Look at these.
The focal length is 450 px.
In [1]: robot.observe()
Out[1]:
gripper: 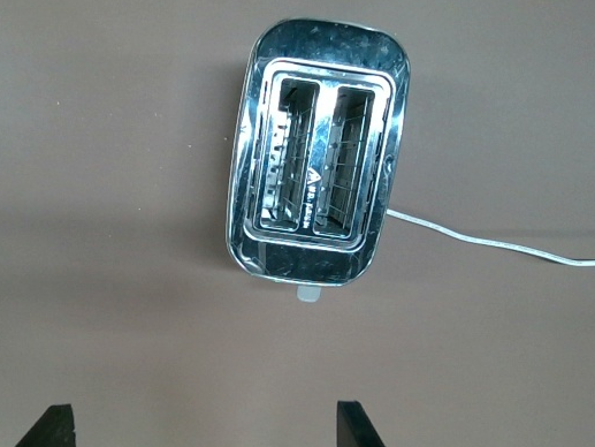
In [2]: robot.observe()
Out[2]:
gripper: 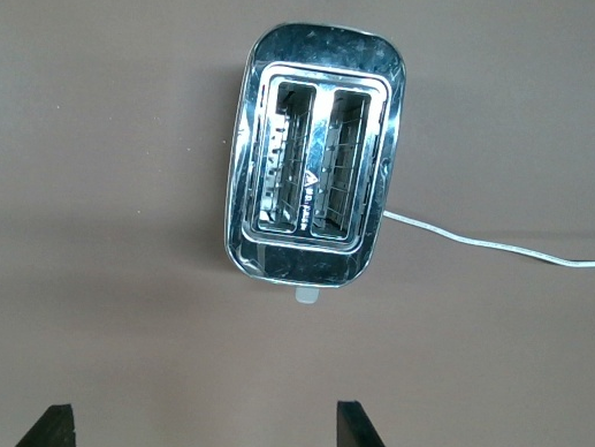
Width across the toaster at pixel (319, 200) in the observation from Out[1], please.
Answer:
6.1 inches
